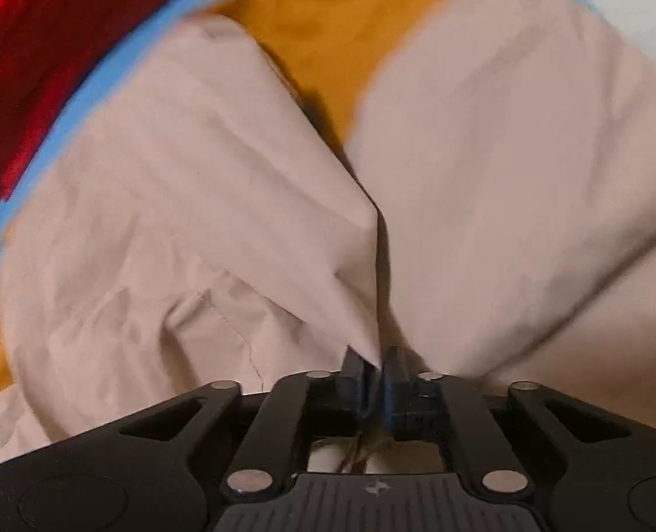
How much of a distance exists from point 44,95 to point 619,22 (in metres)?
0.712

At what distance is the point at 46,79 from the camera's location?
1.682 ft

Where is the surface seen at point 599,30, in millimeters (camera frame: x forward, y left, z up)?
(136, -111, 100)

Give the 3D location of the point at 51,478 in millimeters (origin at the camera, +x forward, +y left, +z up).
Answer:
(53, 45, -34)

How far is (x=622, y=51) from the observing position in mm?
127

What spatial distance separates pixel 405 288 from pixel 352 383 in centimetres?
5.1

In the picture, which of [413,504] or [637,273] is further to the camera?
[637,273]

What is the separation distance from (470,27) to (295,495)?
0.630 ft

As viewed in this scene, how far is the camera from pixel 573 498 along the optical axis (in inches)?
1.88

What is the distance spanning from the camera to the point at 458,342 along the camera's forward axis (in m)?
0.128

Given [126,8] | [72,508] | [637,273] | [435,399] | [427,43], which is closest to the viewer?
[72,508]

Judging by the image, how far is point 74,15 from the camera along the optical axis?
452mm

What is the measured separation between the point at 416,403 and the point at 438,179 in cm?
8.9

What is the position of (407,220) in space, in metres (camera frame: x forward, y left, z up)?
(0.148, -0.028, 0.016)

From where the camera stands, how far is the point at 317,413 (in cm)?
9.7

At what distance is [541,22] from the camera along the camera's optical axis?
0.150 meters

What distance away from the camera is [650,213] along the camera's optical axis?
110 millimetres

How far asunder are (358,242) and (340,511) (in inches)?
3.96

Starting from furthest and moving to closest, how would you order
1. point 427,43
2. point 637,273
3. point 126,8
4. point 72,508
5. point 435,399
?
1. point 126,8
2. point 427,43
3. point 637,273
4. point 435,399
5. point 72,508

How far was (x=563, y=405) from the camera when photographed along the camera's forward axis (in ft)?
0.251

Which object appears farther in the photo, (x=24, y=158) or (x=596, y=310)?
(x=24, y=158)

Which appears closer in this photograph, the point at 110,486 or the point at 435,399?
the point at 110,486

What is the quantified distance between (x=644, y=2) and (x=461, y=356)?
0.733 ft
